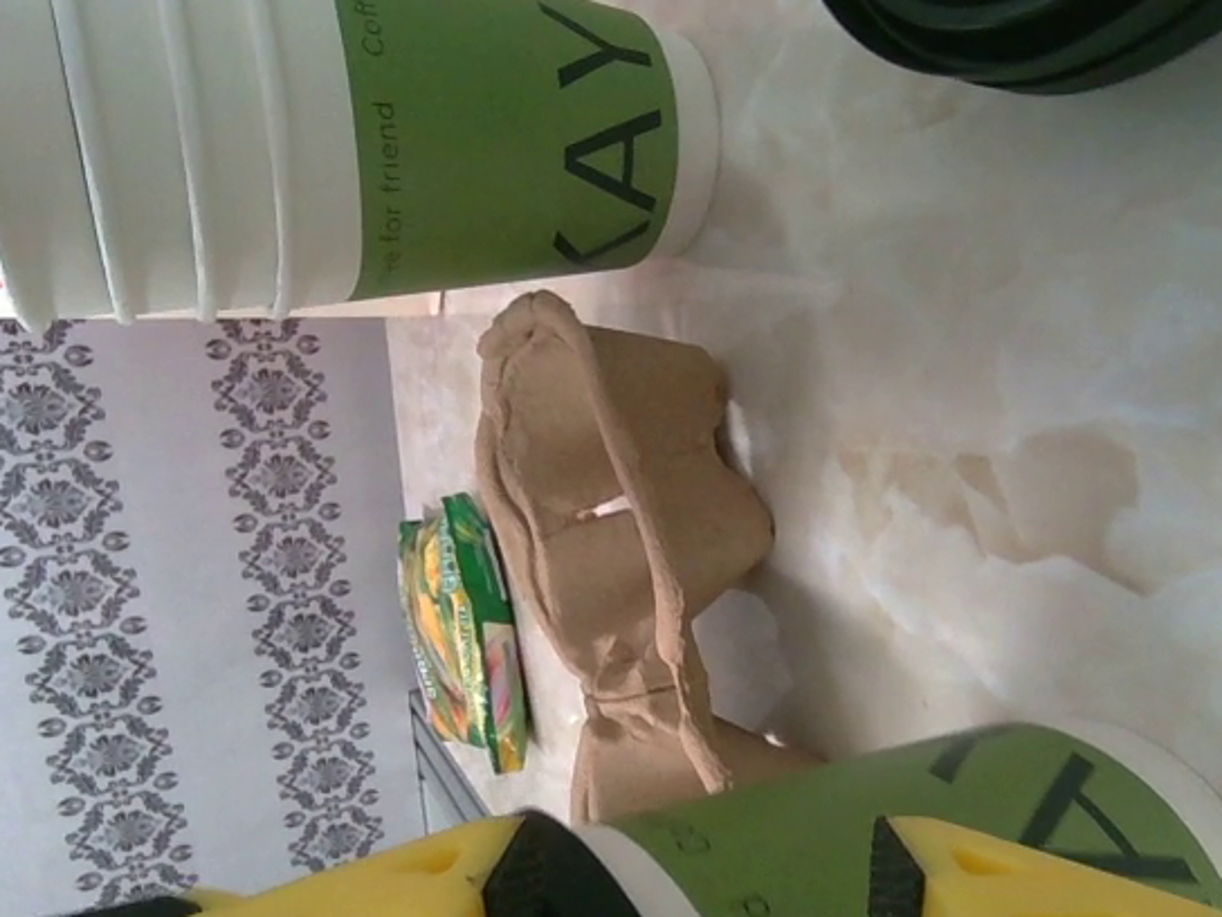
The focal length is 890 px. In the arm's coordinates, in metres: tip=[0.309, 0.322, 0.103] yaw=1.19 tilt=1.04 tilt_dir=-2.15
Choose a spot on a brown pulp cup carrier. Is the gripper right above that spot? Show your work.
Brown pulp cup carrier: pixel (603, 545)
Going straight down, the gripper lands at: (1215, 663)
Error right in the picture ~ -0.177 m
Error up in the picture ~ -0.023 m (measured in the arm's xy plane; from this camera angle, the point appears above the landing spot)
Picture right, in the arm's axes = (cos(yaw), sin(yaw)) = (cos(1.19), sin(1.19)) = (0.372, 0.928)
Picture up, in the arm's axes = (-sin(yaw), cos(yaw)) = (-0.928, 0.372)
Move = error right * picture right + error up * picture up = -0.177 * (0.372, 0.928) + (-0.023) * (-0.928, 0.372) = (-0.044, -0.173) m
Goal = tip + move = (0.309, 0.322) + (-0.044, -0.173) = (0.265, 0.149) m
Distance to move = sqrt((-0.044)**2 + (-0.173)**2) = 0.179 m
Lined up (within 0.02 m)? 0.179 >= 0.02, so no
